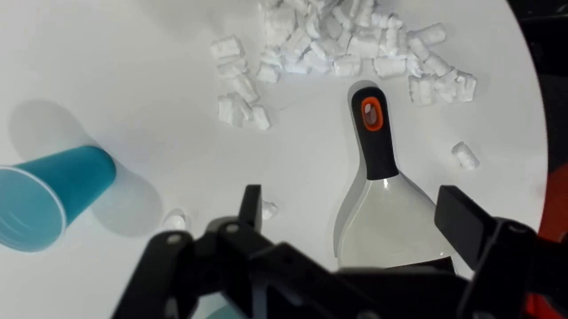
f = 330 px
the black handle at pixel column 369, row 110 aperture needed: 3 cm
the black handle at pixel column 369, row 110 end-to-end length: 10 cm
